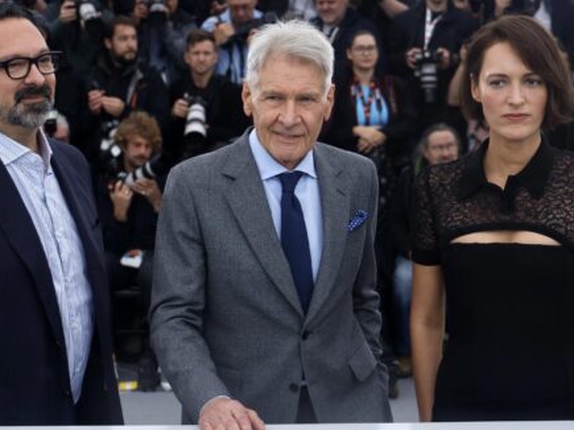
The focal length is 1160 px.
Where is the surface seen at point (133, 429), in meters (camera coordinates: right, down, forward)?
(-0.26, 0.37, 1.98)

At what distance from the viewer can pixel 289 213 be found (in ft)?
7.51

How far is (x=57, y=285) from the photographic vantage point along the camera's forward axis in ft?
7.66

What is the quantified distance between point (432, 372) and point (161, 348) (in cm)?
62

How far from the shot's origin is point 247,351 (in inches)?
89.1

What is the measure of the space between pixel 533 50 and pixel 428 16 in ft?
14.2

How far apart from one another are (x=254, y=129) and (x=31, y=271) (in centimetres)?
53

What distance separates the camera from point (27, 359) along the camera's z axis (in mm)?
2296

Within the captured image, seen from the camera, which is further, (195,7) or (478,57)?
(195,7)

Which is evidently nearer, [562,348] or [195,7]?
[562,348]

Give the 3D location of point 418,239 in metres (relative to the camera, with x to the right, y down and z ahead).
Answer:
(0.28, 0.05, 2.43)

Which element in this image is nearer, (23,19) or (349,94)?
(23,19)

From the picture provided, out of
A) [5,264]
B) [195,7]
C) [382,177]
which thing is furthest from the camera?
[195,7]

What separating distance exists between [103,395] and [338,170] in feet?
2.24

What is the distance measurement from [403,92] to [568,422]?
13.6 feet

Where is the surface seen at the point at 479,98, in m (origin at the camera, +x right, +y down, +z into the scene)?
(0.39, -0.24, 2.36)

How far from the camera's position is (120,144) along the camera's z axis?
5783 mm

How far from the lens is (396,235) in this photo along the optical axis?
5728mm

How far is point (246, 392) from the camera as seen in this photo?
2263 millimetres

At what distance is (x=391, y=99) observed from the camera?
6.02 m

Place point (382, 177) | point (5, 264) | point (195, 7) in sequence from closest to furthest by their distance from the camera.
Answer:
point (5, 264) → point (382, 177) → point (195, 7)

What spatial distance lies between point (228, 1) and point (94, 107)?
3.36 ft

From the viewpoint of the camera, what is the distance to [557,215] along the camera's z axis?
2307mm
